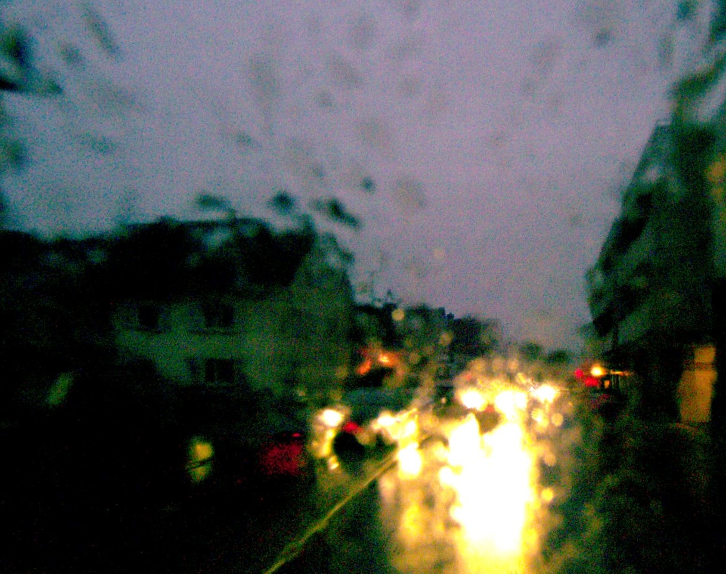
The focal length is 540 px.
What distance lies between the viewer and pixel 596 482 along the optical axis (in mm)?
8347

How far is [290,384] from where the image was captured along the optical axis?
25760 mm

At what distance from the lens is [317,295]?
29.4 m

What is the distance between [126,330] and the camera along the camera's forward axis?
27553mm

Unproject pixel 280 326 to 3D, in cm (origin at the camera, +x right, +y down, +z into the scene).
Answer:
(-356, 187, 2549)

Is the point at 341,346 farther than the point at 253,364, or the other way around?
the point at 341,346

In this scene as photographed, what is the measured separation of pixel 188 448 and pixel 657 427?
1896 cm

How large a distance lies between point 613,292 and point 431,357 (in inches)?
808

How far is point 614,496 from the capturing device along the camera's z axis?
23.9 feet

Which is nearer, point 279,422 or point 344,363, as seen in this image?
point 279,422

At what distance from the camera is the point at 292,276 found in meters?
25.6

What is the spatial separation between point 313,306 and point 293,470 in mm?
22359

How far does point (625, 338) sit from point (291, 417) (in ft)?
73.6

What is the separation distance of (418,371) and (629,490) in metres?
40.7

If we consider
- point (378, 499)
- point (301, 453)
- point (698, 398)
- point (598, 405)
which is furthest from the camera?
point (598, 405)

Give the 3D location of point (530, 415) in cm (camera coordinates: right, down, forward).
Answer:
(864, 654, 2649)

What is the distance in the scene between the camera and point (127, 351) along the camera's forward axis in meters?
27.5

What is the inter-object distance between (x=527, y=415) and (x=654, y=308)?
10.3 m

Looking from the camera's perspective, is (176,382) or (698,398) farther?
(176,382)

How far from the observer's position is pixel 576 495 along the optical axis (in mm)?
7422

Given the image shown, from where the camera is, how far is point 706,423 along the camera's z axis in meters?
19.1

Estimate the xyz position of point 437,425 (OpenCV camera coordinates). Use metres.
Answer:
(2.97, 5.54, 21.23)

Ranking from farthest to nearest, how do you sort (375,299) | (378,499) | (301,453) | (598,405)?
1. (598,405)
2. (375,299)
3. (378,499)
4. (301,453)
